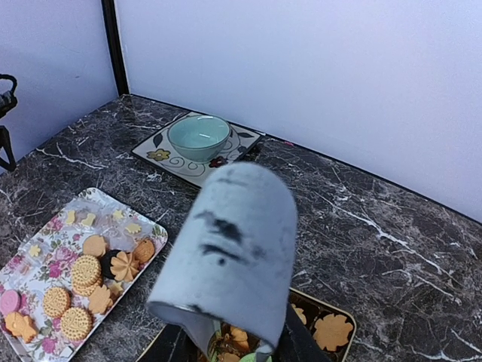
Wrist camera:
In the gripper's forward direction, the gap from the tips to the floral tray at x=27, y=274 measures 0.148 m.
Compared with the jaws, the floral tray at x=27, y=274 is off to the left.
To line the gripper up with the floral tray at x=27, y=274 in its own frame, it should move 0.336 m left and 0.180 m down.
